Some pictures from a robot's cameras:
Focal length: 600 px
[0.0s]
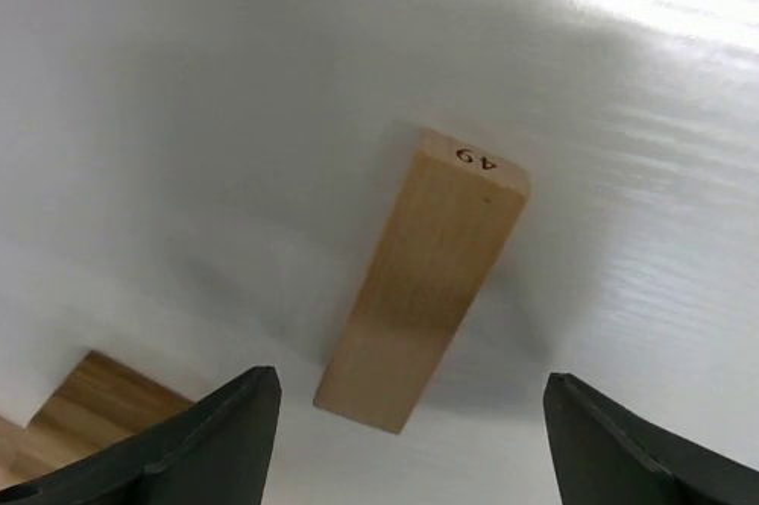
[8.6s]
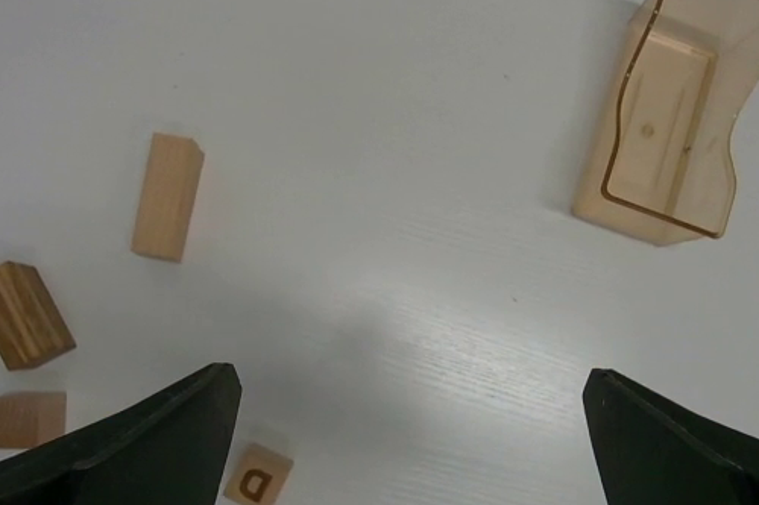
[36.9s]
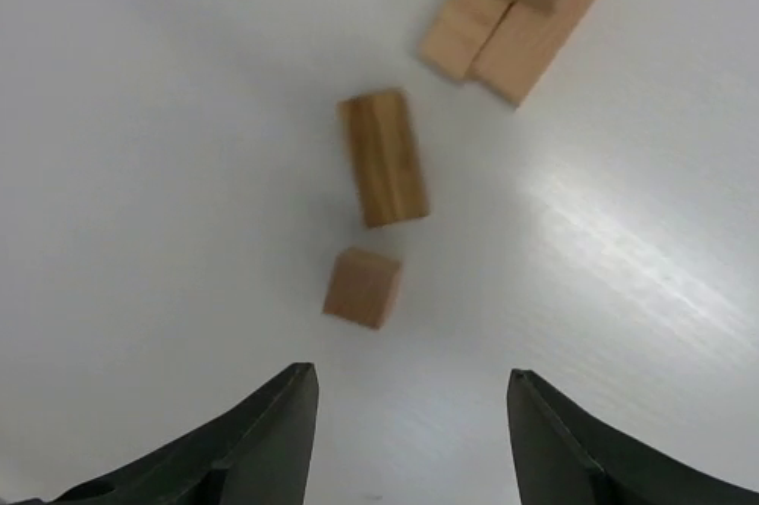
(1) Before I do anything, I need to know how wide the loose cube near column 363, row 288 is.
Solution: 3 cm.
